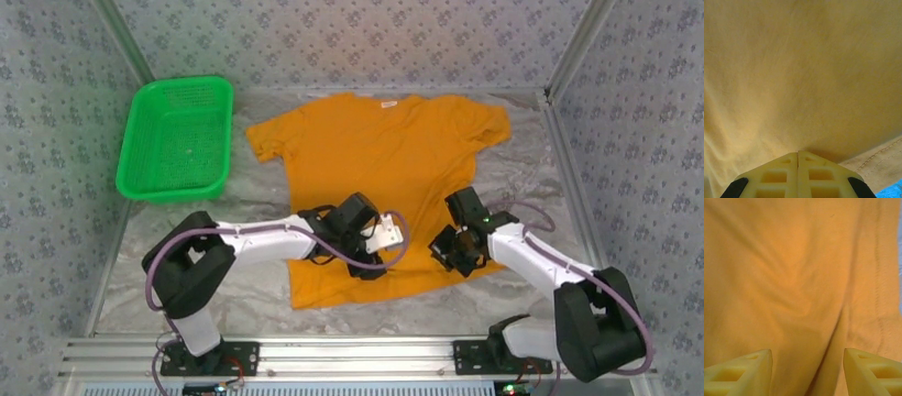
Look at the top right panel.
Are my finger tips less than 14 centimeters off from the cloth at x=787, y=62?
yep
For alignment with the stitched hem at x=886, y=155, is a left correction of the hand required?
nope
